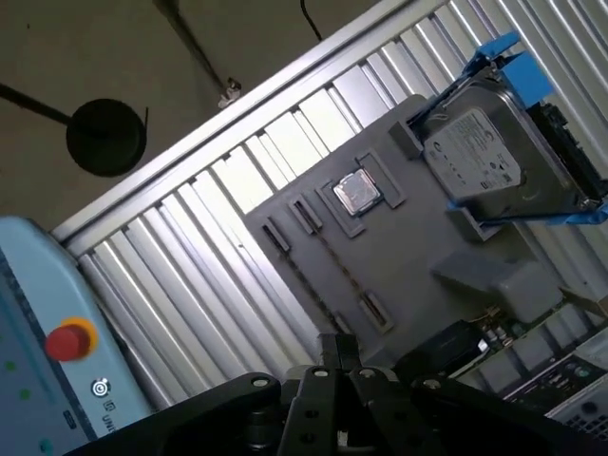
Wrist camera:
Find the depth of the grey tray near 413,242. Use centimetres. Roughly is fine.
35cm
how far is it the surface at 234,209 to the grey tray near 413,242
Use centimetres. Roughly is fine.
17cm
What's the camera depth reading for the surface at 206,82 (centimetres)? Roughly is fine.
117cm
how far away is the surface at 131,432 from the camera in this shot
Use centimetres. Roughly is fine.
8cm
